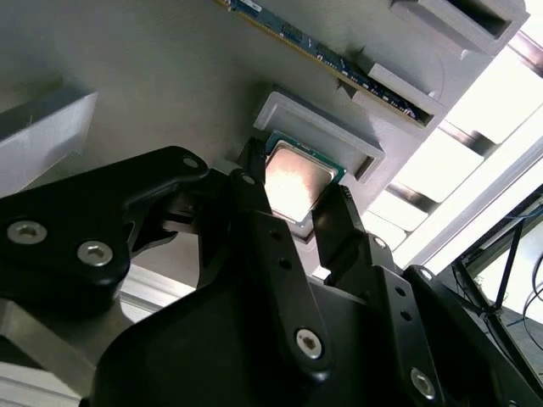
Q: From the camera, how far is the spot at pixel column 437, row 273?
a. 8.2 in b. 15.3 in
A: a.
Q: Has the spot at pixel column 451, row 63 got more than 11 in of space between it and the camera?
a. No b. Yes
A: a.
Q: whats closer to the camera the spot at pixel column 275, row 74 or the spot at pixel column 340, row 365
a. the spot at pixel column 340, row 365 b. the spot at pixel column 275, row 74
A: a.
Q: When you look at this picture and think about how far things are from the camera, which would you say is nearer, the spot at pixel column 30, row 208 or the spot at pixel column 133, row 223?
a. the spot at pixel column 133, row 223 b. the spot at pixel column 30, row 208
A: b.
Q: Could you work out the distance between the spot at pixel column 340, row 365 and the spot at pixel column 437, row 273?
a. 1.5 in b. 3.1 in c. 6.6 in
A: c.
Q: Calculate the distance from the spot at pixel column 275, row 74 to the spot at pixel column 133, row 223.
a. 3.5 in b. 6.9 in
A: a.
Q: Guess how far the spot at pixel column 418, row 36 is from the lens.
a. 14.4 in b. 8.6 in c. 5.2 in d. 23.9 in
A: c.
